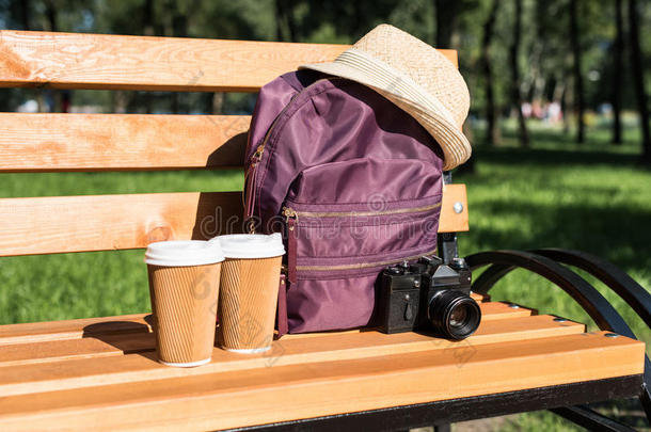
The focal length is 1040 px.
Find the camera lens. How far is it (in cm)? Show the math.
Location: (454, 314)
Edges: (430, 302), (477, 326)
Size in pixels = sqrt((477 - 430)**2 + (326 - 302)**2) = 53 px
Physical size ~ 6.6 cm
Depth = focal length * physical size / size in pixels = 1040 * 6.6 / 53 = 129.5 cm
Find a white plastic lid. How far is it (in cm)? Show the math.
Location: (184, 253)
Edges: (145, 254), (222, 253)
Size in pixels = sqrt((222 - 145)**2 + (254 - 253)**2) = 77 px
Physical size ~ 8.3 cm
Depth = focal length * physical size / size in pixels = 1040 * 8.3 / 77 = 112.1 cm
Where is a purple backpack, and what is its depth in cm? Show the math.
Location: (339, 194)
Edges: (329, 77), (348, 326)
Size in pixels = sqrt((348 - 329)**2 + (326 - 77)**2) = 250 px
Physical size ~ 31.9 cm
Depth = focal length * physical size / size in pixels = 1040 * 31.9 / 250 = 132.7 cm
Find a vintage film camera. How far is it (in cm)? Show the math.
Location: (428, 299)
Edges: (380, 293), (478, 305)
Size in pixels = sqrt((478 - 380)**2 + (305 - 293)**2) = 99 px
Physical size ~ 12.5 cm
Depth = focal length * physical size / size in pixels = 1040 * 12.5 / 99 = 131.3 cm
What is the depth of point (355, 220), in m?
1.321
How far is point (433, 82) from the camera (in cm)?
141.4
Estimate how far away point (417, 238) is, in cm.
139.0
